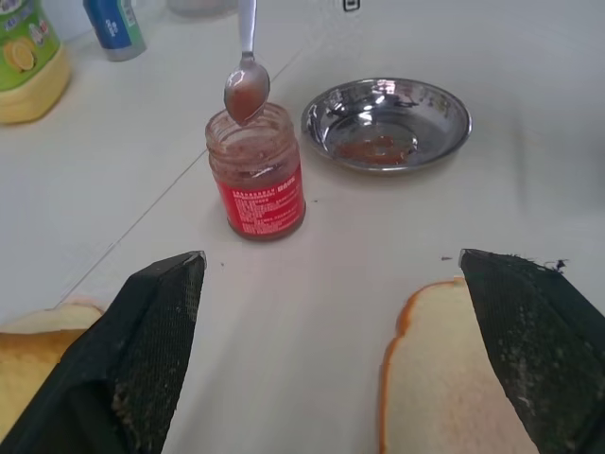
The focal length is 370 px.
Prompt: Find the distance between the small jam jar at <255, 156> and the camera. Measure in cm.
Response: 20.8 cm

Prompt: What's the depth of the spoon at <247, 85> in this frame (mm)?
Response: 215 mm

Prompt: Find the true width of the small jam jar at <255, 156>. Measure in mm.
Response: 52 mm

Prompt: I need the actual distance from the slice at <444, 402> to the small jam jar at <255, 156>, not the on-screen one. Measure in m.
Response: 0.155 m

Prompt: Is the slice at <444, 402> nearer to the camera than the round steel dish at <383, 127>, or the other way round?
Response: the slice

